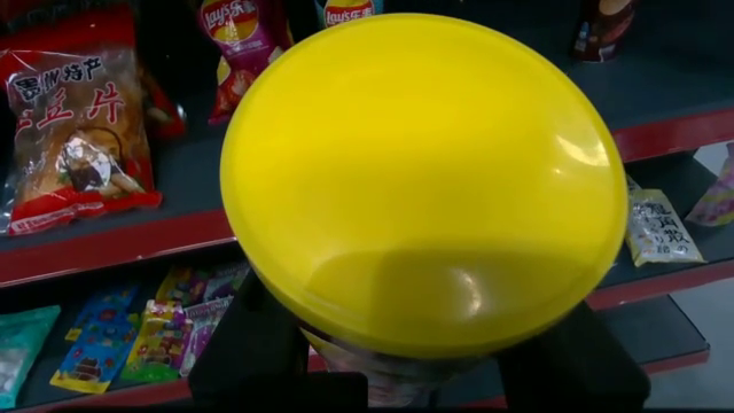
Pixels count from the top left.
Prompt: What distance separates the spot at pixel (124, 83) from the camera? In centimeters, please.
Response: Approx. 44.6 cm

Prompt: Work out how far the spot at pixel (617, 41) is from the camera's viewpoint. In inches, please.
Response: Approx. 20.0 in

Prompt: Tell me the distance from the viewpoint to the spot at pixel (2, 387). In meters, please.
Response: Approx. 0.783 m

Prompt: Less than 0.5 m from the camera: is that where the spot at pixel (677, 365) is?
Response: No

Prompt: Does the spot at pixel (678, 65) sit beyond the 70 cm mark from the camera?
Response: No

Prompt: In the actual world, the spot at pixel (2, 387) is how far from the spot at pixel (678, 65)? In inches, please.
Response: Approx. 52.6 in

